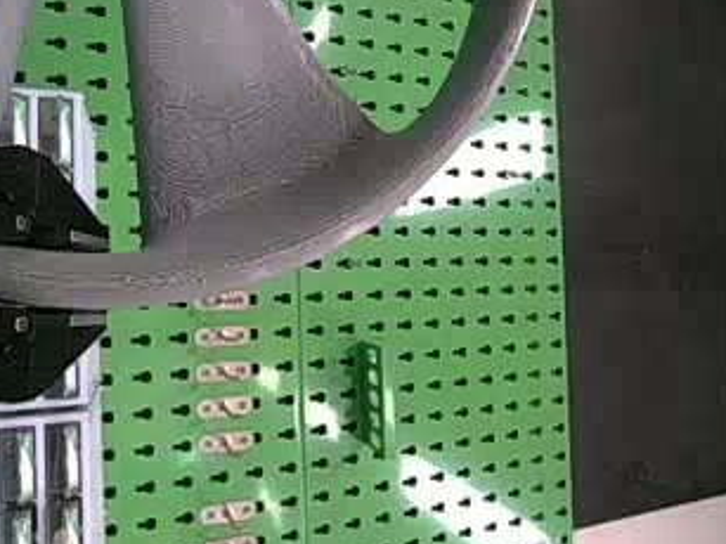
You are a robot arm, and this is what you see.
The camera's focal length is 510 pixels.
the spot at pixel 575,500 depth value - 38.9 inches
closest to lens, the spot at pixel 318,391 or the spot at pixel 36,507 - the spot at pixel 36,507
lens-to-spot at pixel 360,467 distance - 30.3 inches
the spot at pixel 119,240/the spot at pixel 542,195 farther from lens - the spot at pixel 542,195
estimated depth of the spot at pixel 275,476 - 28.2 inches
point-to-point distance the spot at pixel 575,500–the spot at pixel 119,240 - 36.3 inches
